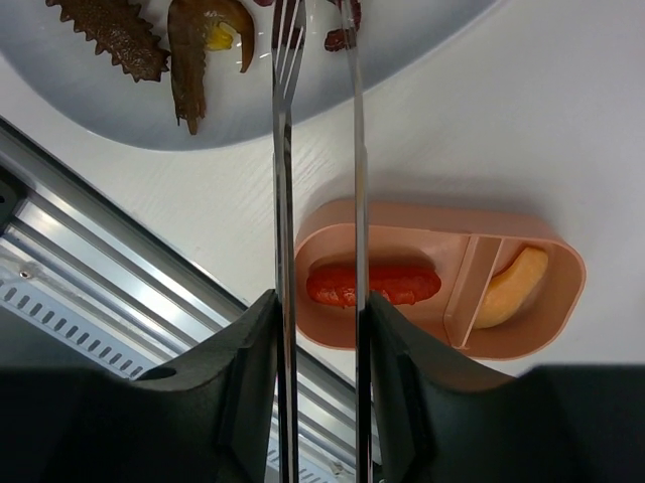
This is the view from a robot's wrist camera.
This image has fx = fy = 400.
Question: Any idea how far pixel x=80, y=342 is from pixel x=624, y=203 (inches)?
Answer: Around 17.3 in, point to point.

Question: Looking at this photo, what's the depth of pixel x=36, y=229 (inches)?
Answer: I'd say 11.3 in.

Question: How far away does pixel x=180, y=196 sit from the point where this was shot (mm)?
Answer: About 271 mm from the camera.

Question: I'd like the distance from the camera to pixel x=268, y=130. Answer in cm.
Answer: I'd say 21.5 cm.

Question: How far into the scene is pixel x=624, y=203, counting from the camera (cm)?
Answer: 26.5 cm from the camera.

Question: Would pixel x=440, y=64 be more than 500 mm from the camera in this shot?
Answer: no

